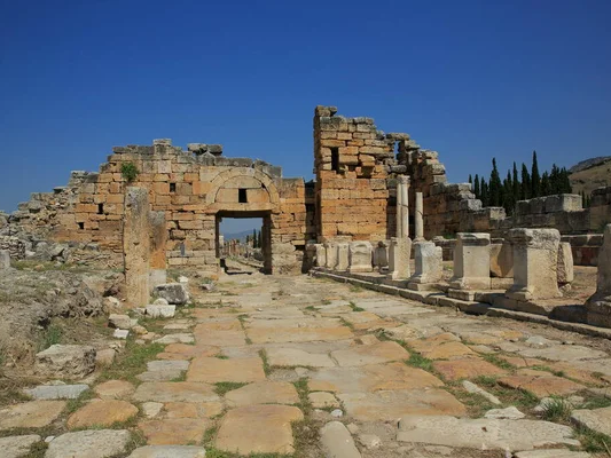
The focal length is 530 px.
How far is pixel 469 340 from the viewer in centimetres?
561

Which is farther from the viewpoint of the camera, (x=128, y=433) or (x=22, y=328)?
(x=22, y=328)

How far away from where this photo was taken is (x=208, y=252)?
17460mm

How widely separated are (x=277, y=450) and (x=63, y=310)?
159 inches

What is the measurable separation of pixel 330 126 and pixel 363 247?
567cm

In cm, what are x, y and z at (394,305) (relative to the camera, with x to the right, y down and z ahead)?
(144, 122, 851)

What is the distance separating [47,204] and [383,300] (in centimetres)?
1267

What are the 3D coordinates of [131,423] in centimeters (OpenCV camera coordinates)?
(-109, 121, 334)

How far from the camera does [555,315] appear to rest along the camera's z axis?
239 inches

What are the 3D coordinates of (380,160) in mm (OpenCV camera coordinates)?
(2586, -2366, 18404)

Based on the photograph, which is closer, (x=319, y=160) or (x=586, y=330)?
(x=586, y=330)

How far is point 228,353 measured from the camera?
18.0 ft

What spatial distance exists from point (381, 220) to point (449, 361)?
13.6 metres

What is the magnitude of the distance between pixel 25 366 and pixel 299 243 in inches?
558

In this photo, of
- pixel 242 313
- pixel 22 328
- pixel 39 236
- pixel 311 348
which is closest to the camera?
pixel 22 328

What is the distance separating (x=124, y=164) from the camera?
17.2 m

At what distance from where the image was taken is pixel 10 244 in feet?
46.0

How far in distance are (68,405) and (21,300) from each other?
8.13 feet

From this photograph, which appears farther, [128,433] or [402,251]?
[402,251]

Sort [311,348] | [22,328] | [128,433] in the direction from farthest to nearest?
[311,348]
[22,328]
[128,433]

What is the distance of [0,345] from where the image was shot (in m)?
4.19

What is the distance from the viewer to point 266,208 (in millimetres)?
17749

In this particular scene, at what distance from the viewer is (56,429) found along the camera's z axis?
318cm
